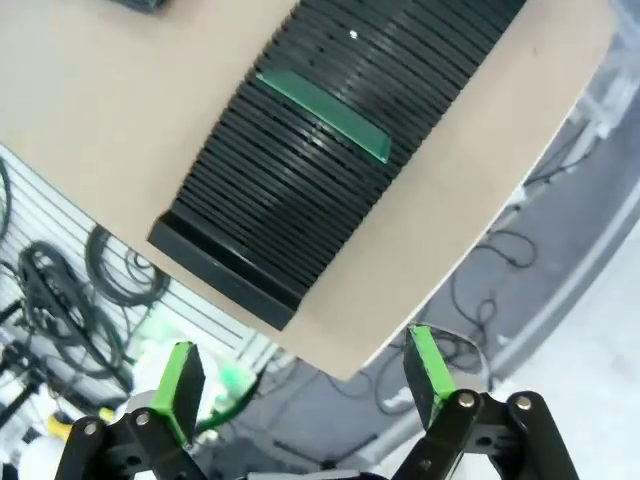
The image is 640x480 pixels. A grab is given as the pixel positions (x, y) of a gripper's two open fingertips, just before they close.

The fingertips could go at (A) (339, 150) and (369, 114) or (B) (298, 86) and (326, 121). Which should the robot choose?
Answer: A

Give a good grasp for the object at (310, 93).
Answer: [[315, 64], [328, 156]]

